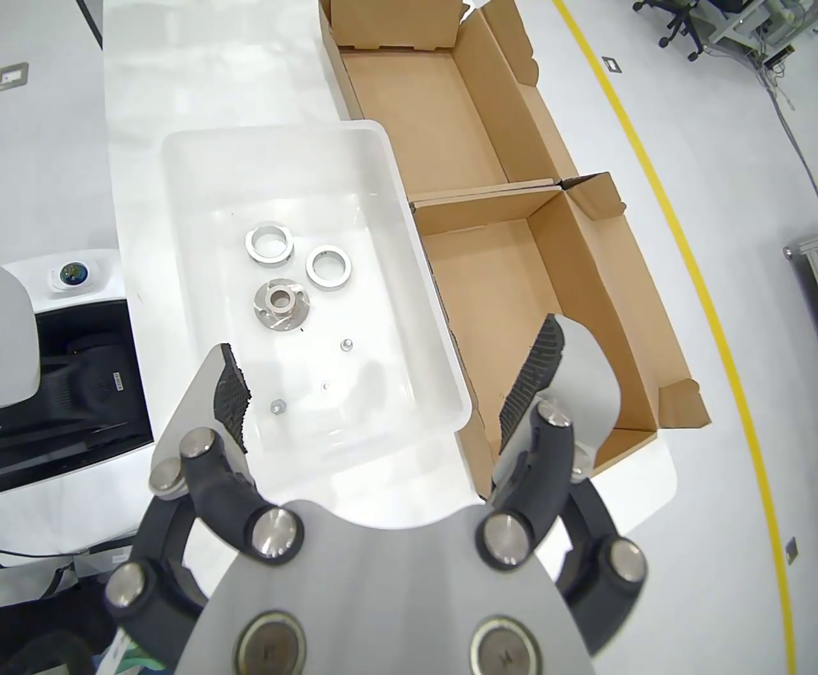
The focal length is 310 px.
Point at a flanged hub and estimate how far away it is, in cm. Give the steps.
Position in the image: (278, 305)
Opposite edges: (254, 305), (309, 305)
Span in the image = 309 − 254 = 55 px
True span ≈ 5.5 cm
Distance from the camera = focal length × true span ÷ span in the image = 310 × 5.5 ÷ 55 = 31.0 cm
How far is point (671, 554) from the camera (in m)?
1.171
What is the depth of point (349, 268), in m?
0.344
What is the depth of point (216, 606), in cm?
4.8
